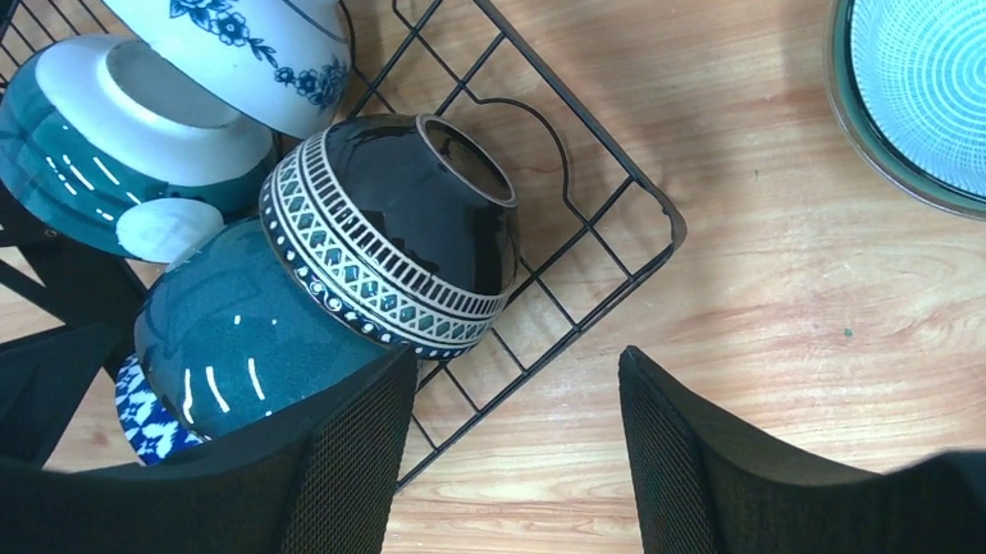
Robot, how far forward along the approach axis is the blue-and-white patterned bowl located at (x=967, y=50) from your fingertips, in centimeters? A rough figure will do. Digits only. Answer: 11
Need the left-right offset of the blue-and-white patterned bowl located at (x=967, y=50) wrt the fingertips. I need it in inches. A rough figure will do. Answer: right: 6
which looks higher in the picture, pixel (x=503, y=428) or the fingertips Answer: the fingertips
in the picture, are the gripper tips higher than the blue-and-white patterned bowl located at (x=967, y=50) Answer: no
